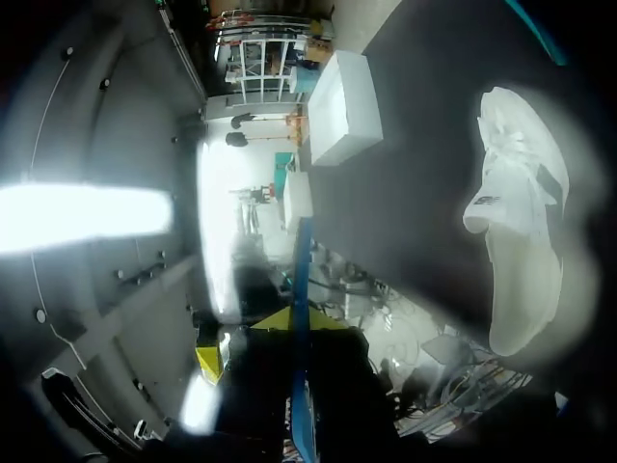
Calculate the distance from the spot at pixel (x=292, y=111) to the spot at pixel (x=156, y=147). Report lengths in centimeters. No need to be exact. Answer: They're about 340 centimeters apart.
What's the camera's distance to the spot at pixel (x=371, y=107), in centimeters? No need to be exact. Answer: The spot at pixel (x=371, y=107) sits about 43 centimeters away.
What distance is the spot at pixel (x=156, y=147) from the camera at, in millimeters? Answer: I'd say 2588 millimeters.
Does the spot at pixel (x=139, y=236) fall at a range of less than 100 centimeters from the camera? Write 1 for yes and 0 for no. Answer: 0
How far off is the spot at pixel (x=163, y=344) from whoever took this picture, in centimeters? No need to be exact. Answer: Roughly 245 centimeters.
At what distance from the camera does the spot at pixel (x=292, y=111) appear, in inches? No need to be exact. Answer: It's 179 inches away.
